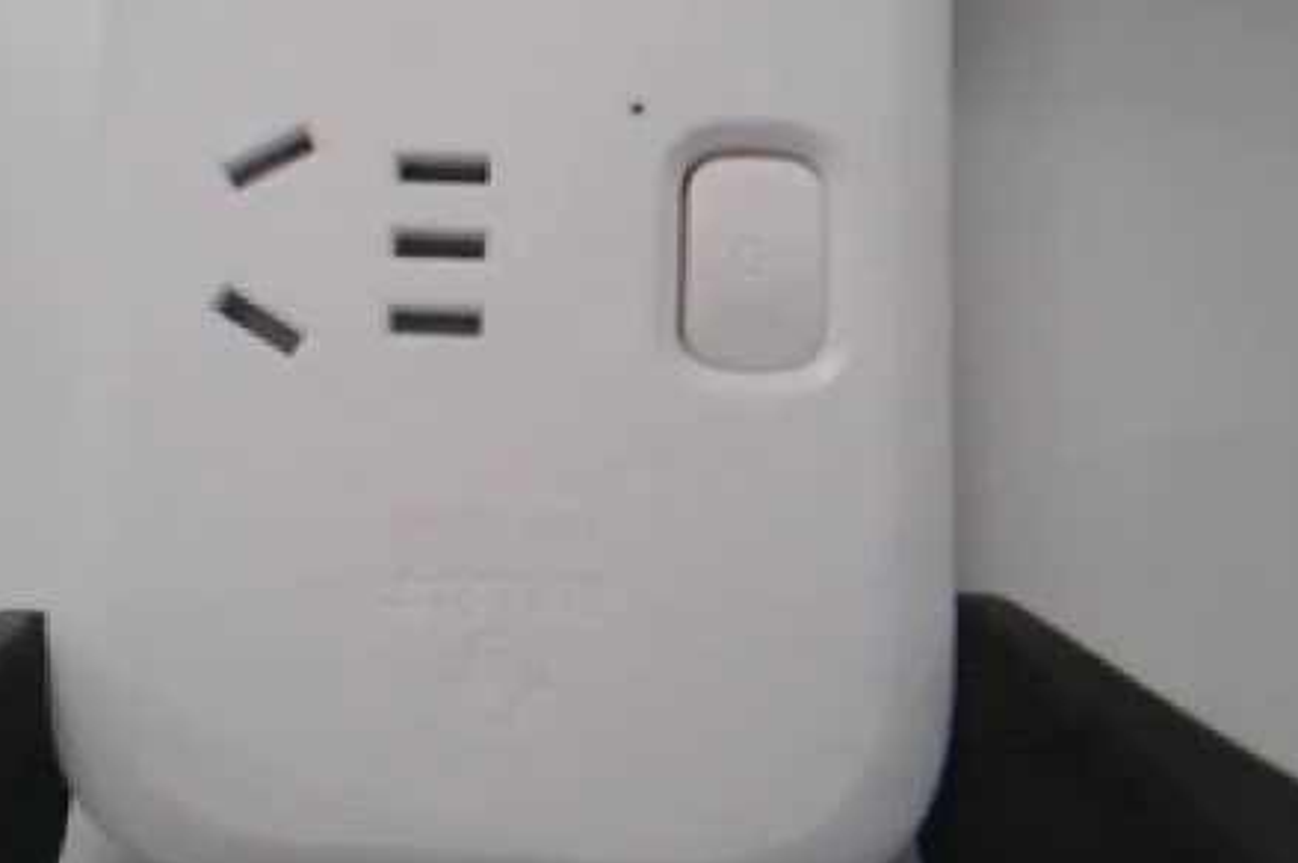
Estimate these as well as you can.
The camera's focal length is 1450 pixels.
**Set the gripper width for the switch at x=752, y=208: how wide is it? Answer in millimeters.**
11

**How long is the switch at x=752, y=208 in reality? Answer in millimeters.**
17

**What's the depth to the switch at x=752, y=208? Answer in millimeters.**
114

